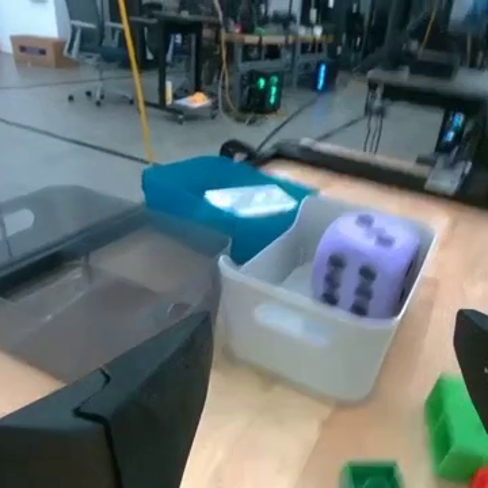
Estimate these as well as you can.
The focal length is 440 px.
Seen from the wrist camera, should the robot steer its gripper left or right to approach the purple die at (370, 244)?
right
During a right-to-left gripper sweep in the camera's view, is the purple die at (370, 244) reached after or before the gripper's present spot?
before
